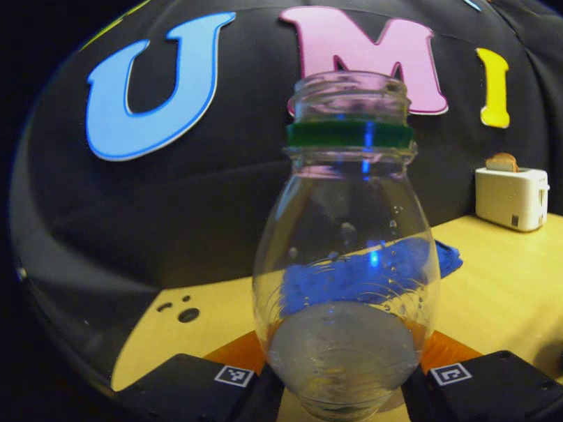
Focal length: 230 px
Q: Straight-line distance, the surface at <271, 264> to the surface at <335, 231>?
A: 2.4 centimeters.
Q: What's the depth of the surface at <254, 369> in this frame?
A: 7.2 centimeters.
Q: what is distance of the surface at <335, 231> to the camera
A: 6.0 centimeters.
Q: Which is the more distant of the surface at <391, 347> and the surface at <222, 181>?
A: The surface at <222, 181>.
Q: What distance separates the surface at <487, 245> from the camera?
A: 30.7 centimeters.
